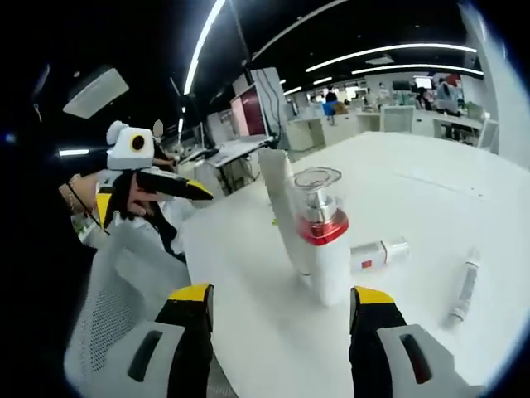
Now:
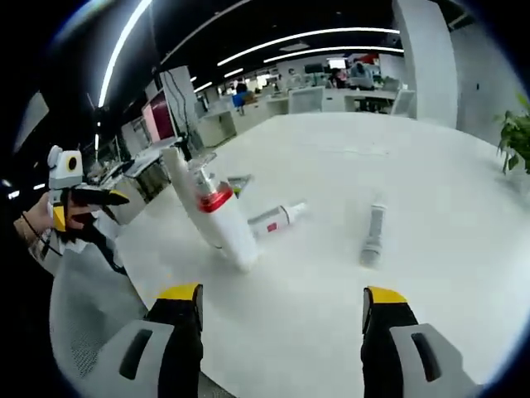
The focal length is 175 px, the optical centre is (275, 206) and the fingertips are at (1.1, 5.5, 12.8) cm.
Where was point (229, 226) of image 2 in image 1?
[330, 261]
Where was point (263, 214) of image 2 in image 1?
[360, 247]
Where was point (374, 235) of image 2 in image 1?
[463, 298]
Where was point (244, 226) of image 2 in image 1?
[344, 263]
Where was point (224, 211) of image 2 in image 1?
[332, 245]
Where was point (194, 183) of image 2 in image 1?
[303, 204]
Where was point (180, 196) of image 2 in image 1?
[277, 210]
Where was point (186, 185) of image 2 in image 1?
[290, 202]
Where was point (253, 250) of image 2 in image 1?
[344, 289]
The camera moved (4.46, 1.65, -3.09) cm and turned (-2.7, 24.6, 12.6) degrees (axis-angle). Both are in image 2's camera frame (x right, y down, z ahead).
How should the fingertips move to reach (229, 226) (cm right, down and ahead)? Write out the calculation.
In image 1: (330, 261)
Lens distortion: too large to triangulate
Estimated depth ≈ 18.4 cm
Right of the camera ≈ -5.0 cm
Down from the camera ≈ 2.2 cm
Offset = (right, down, depth) − fingertips = (-5.0, 2.2, 18.4) − (1.1, 5.5, 12.8) = (-6.1, -3.3, 5.6) cm
Between the fingers? no
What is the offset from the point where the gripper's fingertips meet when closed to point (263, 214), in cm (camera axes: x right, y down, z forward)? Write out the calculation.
In image 1: (360, 247)
Lens distortion: too large to triangulate
Estimated depth ≈ 28.4 cm
Right of the camera = (x − centre x) × depth ÷ focal length = (263 − 275) × 28.4 ÷ 175 = -1.9 cm
Down from the camera = (y − centre y) × depth ÷ focal length = (214 − 206) × 28.4 ÷ 175 = 1.3 cm
Offset = (right, down, depth) − fingertips = (-1.9, 1.3, 28.4) − (1.1, 5.5, 12.8) = (-3.0, -4.2, 15.6) cm
Between the fingers? no
